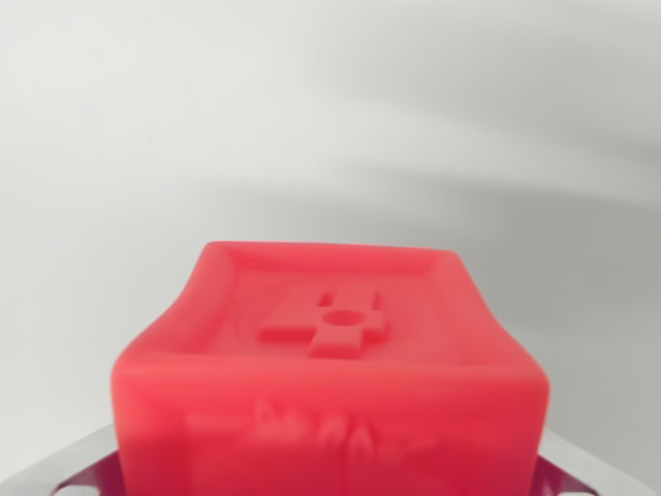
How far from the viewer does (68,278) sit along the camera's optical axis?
24.6cm

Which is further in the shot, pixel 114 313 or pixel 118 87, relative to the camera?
pixel 114 313

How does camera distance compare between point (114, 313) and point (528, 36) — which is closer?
point (528, 36)

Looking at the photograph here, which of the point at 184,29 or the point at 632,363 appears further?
the point at 632,363

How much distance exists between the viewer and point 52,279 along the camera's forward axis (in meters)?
0.25

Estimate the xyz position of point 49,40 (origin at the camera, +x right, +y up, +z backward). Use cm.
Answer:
(-11.9, 8.6, -21.7)

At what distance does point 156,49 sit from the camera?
218mm

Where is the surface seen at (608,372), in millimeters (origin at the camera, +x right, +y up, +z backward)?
(132, -60, -258)

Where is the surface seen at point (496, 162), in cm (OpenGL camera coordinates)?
(6.9, 3.8, -23.0)

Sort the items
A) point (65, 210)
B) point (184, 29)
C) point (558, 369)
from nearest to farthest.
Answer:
point (184, 29), point (65, 210), point (558, 369)

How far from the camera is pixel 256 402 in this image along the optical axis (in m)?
0.07

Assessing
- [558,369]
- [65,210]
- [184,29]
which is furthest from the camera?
[558,369]

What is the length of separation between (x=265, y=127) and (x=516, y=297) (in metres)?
0.14

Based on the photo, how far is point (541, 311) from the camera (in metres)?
0.25

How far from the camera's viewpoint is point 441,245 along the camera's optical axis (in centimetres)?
24.1

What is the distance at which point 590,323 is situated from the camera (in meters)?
0.25

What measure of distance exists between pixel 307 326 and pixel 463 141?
0.17m

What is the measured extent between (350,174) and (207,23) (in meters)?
0.09

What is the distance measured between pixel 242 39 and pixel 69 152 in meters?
0.09

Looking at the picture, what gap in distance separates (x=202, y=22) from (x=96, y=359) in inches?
6.51

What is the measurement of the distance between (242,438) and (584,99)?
0.21m

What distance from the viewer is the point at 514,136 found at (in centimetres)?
22.7

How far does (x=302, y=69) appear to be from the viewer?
0.22 metres
